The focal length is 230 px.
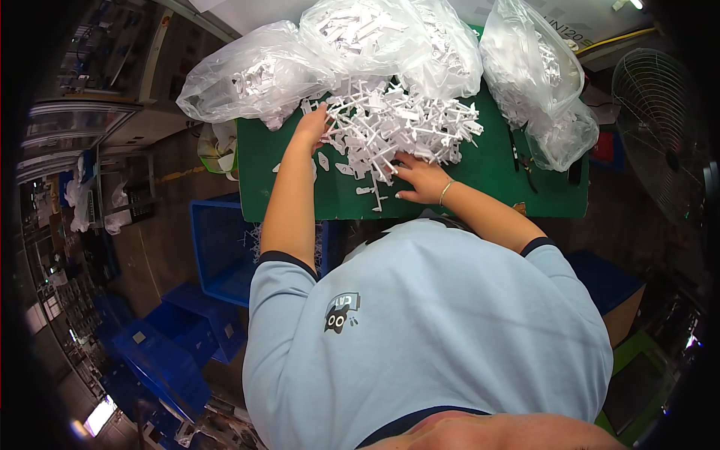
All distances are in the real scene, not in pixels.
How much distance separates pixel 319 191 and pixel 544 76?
24.52 inches

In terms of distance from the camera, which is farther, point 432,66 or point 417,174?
point 417,174

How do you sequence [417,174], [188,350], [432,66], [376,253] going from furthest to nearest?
[188,350], [417,174], [432,66], [376,253]

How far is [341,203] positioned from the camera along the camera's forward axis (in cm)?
61.1

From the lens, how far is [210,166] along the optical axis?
2.340 feet

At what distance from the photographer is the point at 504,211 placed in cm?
36.6

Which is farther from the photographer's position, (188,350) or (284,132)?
(188,350)

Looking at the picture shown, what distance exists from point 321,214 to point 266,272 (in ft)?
1.104

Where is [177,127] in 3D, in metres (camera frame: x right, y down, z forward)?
(-1.437, -0.699, 1.190)

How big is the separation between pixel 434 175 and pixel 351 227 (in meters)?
0.917

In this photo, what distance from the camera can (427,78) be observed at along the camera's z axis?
357 millimetres

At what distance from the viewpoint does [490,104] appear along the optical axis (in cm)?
50.8

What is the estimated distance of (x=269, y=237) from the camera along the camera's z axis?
35.1 centimetres

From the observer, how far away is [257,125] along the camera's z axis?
1.890 ft

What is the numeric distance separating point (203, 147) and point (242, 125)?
29.0cm

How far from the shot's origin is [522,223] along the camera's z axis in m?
0.338

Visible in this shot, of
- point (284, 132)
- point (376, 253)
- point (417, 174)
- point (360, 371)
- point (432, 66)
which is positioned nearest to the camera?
point (360, 371)

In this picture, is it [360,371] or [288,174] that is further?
[288,174]

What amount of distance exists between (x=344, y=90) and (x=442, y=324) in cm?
51.5

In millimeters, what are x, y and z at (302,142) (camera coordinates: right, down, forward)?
(-119, -143, 395)

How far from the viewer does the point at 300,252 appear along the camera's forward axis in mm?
356

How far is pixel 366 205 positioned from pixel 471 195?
0.908 ft

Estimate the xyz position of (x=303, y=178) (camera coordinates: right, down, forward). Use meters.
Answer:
(-0.113, -0.073, 0.395)
